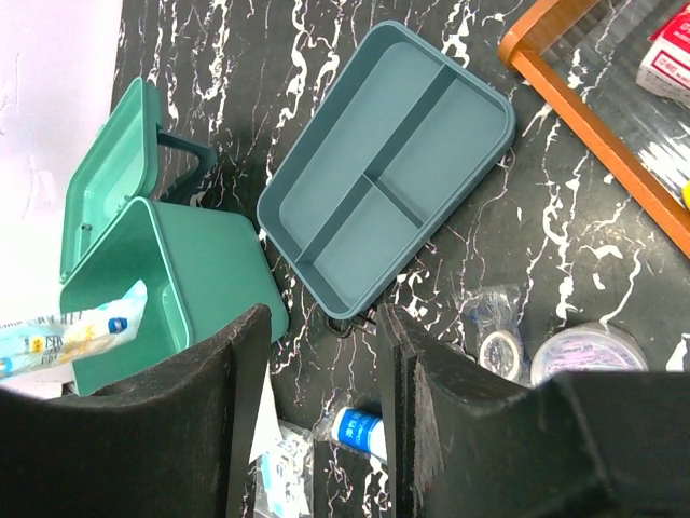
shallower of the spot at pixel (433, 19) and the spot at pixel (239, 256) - the spot at pixel (433, 19)
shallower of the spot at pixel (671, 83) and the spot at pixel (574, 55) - the spot at pixel (671, 83)
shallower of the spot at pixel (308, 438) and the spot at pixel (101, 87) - the spot at pixel (308, 438)
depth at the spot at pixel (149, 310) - 55.3 cm
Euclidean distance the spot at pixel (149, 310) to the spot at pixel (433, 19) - 46.9 cm
